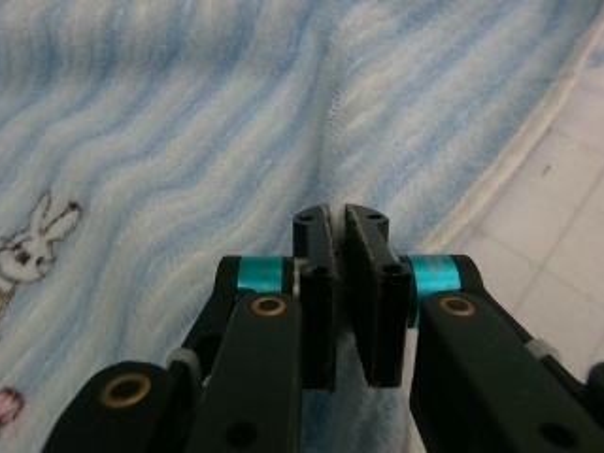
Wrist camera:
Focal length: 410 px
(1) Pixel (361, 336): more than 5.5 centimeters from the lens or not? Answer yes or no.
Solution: Yes.
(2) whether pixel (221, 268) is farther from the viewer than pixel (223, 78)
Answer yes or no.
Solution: No.
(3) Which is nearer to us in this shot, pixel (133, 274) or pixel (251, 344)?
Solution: pixel (251, 344)
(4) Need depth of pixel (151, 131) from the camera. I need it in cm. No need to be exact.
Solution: 13
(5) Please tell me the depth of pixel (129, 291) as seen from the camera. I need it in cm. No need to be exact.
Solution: 9
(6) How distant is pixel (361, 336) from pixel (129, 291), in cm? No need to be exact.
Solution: 5
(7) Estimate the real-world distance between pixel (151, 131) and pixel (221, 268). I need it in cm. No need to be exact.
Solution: 7
